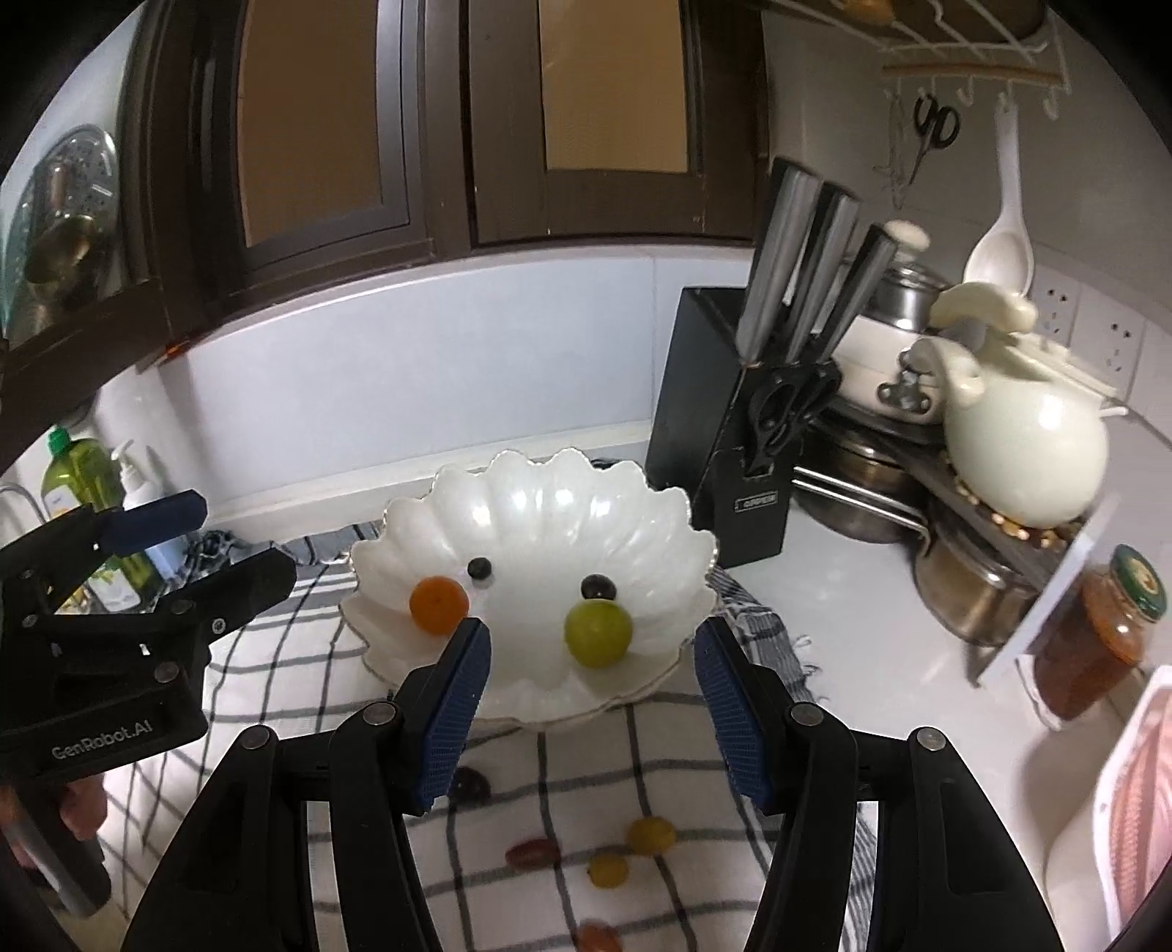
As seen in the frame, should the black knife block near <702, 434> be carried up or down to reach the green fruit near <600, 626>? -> down
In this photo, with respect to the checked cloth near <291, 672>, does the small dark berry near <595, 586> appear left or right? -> right
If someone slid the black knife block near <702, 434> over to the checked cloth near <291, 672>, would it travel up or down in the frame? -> down
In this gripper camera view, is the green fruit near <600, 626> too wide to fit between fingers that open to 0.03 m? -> yep
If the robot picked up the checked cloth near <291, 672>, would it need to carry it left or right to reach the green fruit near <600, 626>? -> right
